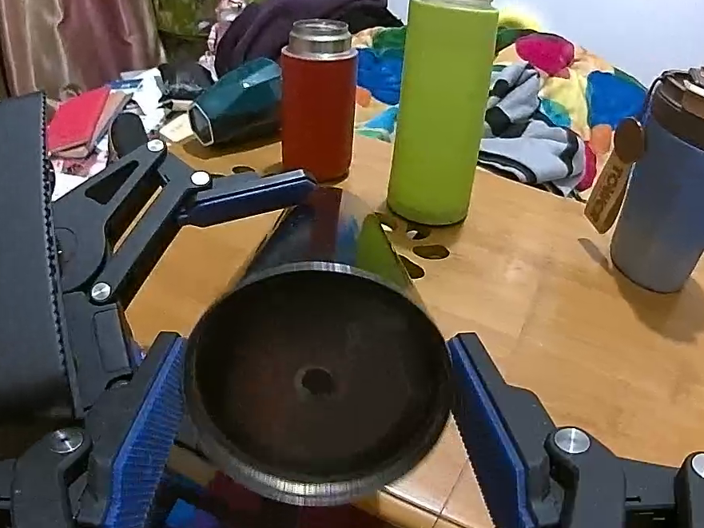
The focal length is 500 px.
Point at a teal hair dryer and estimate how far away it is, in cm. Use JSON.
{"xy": [235, 111], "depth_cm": 44.0}
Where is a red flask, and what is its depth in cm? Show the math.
Position in the image: (317, 99)
Opposite edges: (281, 101), (354, 101)
Span in the image = 354 - 281 = 73 px
Actual span ≈ 5.7 cm
Distance from the camera = focal length × actual span / span in the image = 500 × 5.7 / 73 = 39.0 cm
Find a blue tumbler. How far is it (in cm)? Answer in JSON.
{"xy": [681, 185], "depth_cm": 25.5}
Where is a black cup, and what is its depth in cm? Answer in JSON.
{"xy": [317, 379], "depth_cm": 10.5}
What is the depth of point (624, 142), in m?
0.303
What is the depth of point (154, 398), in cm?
8.7
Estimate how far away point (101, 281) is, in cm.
16.4
